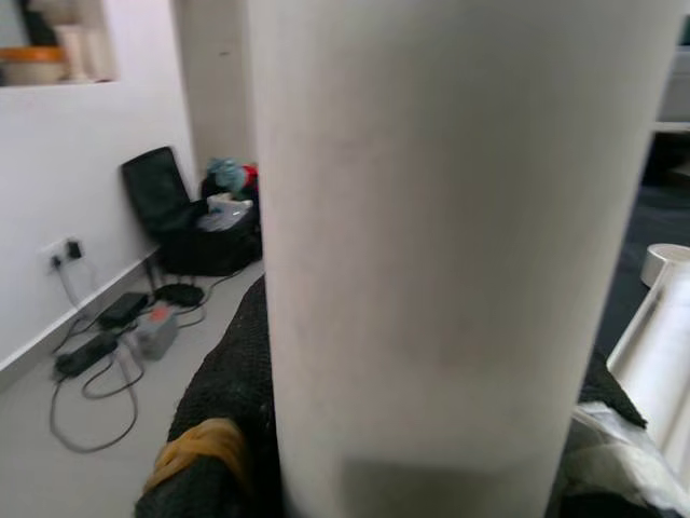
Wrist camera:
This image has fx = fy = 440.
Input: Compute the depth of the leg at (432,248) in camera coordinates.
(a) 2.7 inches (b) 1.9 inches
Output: b
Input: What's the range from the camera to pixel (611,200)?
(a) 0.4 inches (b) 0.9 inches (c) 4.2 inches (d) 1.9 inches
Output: d
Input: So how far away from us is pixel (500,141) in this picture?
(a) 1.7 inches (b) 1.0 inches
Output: a
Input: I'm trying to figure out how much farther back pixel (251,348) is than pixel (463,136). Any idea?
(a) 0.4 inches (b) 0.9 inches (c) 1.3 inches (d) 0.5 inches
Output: c
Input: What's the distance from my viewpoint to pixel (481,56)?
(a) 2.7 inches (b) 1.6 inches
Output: b
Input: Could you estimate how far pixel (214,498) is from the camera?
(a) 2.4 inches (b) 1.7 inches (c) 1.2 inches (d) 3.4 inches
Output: a
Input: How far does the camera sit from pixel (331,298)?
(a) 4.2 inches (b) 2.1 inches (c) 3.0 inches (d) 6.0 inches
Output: b
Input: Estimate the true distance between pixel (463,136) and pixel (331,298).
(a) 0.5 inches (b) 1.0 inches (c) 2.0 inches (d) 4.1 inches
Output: b
